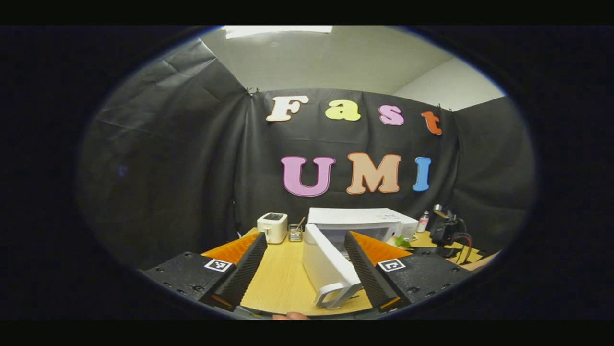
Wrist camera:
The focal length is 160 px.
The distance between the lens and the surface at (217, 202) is 75.5 cm.
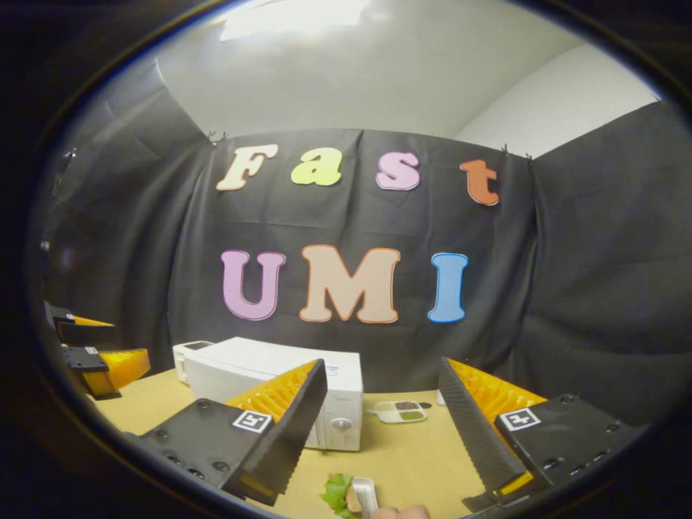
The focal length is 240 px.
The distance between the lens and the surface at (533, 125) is 88.2 cm.
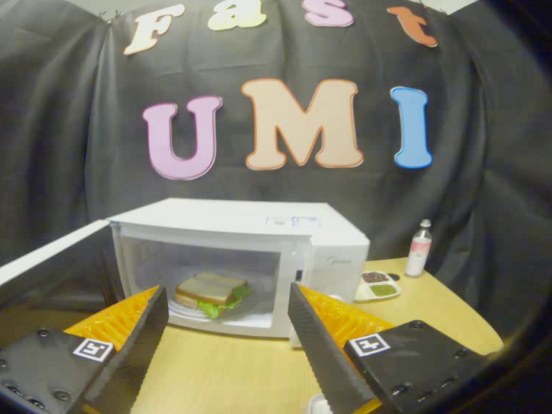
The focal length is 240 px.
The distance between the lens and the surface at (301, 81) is 64.0 cm.
